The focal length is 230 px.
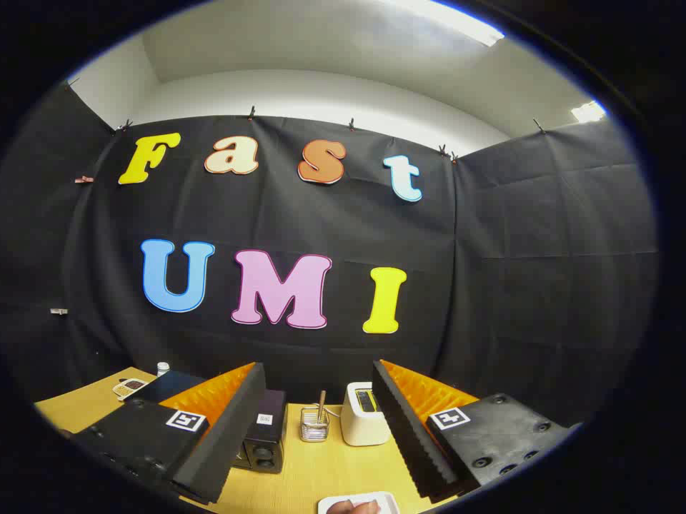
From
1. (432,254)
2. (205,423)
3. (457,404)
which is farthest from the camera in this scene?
(432,254)

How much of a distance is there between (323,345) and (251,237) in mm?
541

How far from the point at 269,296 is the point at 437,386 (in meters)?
0.776

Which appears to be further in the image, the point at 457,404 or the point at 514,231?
the point at 514,231

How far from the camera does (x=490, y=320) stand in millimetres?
801

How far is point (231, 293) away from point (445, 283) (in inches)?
35.49

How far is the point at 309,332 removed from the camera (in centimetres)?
82.0

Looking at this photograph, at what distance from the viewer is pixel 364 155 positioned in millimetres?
975

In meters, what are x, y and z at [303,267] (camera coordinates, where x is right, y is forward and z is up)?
(-0.144, 0.844, -0.043)

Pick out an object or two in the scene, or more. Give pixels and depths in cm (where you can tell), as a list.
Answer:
- wooden table (316,471)
- small dish (129,387)
- stick (322,401): 53.9 cm
- white bottle (163,368)
- white toaster (364,415): 42.5 cm
- white plate (384,500)

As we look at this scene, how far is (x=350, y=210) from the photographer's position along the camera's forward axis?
92.1cm

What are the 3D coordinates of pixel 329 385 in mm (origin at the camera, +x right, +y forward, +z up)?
(-42, 806, -587)

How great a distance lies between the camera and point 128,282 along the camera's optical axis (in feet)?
2.122

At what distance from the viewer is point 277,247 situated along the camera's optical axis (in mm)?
830

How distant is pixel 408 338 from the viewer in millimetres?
919

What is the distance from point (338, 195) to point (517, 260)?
0.793m

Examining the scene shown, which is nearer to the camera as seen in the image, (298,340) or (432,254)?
(298,340)

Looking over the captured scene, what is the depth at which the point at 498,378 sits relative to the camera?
64.8 centimetres
